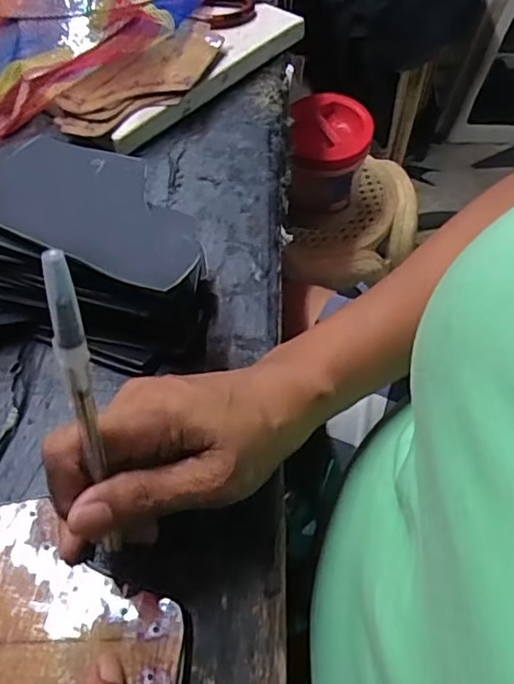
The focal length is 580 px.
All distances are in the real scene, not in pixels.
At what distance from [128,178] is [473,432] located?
24.5 cm

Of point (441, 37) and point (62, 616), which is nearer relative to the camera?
point (62, 616)

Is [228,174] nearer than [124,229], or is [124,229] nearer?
[124,229]

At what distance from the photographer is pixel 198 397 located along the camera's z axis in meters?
0.242

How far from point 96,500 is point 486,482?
0.138 metres

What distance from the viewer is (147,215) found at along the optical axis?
0.311 m

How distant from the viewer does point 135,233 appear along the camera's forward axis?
11.91 inches

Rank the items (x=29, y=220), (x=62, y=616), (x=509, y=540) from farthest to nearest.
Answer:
(x=29, y=220), (x=62, y=616), (x=509, y=540)

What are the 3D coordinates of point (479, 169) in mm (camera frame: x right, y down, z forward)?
(593, -465, 1559)

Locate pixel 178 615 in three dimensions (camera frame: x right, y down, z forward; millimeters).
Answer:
(-35, 119, 262)

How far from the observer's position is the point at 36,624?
0.260 meters

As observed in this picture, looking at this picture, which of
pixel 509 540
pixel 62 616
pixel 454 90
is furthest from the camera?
pixel 454 90

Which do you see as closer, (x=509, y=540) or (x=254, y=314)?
(x=509, y=540)

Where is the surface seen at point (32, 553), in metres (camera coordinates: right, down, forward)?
(-0.105, 0.099, 0.275)

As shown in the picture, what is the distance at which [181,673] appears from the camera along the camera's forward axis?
251 millimetres

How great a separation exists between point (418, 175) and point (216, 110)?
1194 millimetres

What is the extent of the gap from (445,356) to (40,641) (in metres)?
0.210

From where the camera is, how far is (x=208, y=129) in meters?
0.452

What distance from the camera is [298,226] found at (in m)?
0.839

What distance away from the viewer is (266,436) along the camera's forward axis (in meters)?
0.253

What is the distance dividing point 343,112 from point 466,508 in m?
0.706

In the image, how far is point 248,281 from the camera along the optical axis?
1.218 ft

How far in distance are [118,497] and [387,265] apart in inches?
27.21
